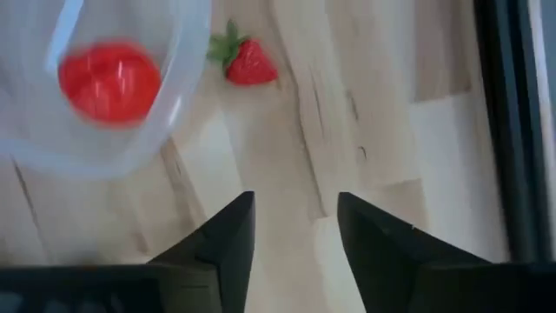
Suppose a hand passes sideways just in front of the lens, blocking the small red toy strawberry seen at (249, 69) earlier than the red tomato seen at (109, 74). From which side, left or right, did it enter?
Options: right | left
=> right
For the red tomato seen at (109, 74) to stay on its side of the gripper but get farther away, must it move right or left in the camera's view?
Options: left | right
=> left
